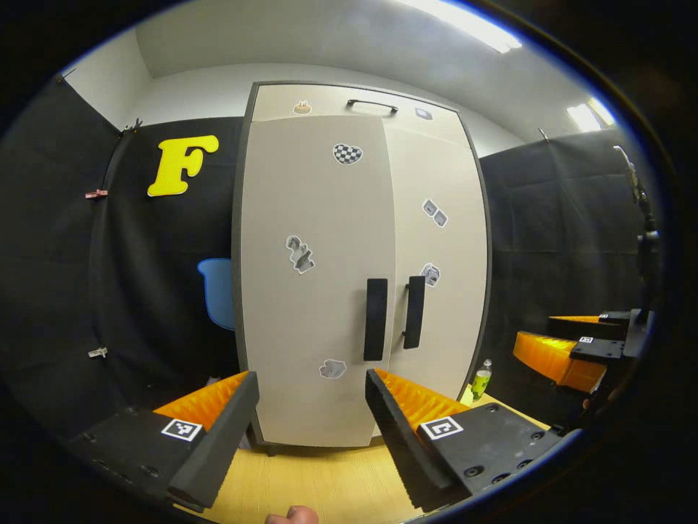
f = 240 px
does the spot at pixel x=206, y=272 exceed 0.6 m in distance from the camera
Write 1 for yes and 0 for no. 1
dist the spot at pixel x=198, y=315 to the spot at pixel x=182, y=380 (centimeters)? about 35.3 cm
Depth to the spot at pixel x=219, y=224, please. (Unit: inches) about 30.3 in
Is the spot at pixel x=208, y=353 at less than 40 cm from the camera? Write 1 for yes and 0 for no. 0
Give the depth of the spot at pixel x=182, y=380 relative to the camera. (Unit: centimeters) about 65.2 cm
